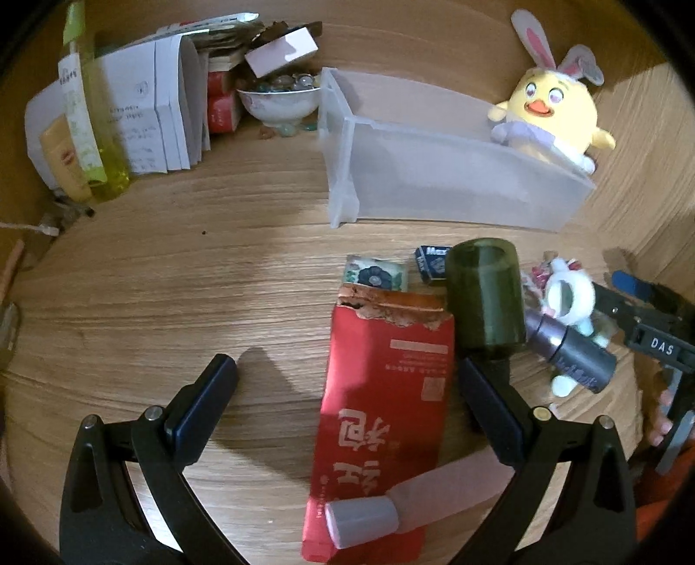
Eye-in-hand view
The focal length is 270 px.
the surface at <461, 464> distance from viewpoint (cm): 8.4
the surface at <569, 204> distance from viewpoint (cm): 18.9
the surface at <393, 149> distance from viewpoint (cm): 13.6
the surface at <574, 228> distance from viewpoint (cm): 24.5
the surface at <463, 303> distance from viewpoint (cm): 11.8
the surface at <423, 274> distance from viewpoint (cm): 16.2
